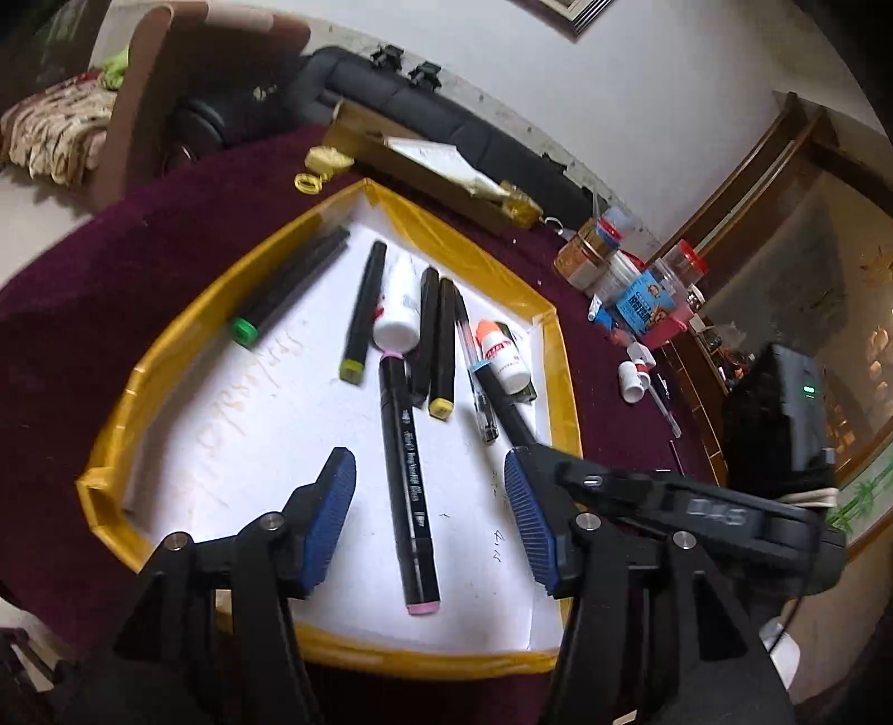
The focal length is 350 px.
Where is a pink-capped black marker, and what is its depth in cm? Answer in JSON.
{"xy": [405, 463], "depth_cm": 16.1}
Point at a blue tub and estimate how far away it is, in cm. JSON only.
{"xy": [642, 301], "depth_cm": 55.5}
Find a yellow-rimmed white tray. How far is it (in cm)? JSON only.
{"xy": [558, 358], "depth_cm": 28.2}
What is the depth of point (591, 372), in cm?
40.1
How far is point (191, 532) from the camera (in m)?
0.099
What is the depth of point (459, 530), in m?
0.170
